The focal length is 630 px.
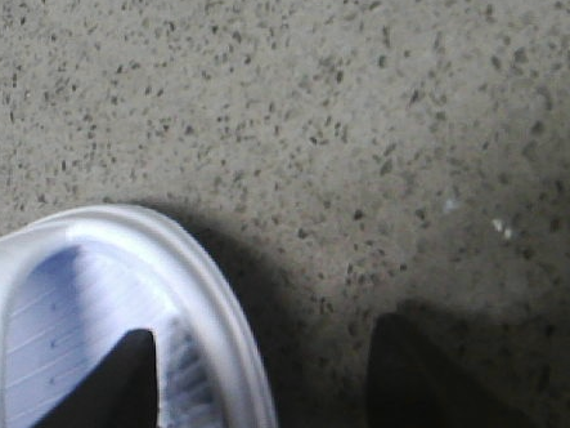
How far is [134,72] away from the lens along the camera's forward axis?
0.605ft

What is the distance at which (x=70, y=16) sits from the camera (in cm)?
20.4

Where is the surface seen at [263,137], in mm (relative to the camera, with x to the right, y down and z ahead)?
(-6, -19, 158)

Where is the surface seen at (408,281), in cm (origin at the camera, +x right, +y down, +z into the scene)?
(2.6, 1.4, 13.3)

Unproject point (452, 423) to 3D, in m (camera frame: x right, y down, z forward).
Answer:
(0.021, 0.026, 0.080)

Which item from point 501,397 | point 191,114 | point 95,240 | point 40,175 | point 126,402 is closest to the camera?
point 126,402

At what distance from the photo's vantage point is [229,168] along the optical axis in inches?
6.33

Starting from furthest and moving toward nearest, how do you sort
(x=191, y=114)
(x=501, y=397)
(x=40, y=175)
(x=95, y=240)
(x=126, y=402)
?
(x=40, y=175) → (x=191, y=114) → (x=95, y=240) → (x=501, y=397) → (x=126, y=402)

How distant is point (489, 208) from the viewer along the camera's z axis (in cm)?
12.9

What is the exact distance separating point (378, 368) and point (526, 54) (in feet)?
0.236

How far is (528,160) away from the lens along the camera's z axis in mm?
127

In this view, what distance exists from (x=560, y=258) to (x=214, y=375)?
0.069 metres

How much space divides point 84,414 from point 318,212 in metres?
0.076

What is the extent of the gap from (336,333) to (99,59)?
0.375 feet

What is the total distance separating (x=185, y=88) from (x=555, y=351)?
112 millimetres

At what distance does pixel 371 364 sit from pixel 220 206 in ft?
0.200

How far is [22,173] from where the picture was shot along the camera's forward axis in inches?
7.76

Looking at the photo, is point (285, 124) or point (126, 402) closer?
point (126, 402)

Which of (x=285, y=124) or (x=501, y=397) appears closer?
(x=501, y=397)

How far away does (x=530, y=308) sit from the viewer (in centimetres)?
12.1

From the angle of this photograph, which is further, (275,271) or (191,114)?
(191,114)

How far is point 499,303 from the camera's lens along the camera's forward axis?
0.406 feet

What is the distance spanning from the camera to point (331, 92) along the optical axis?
0.152m
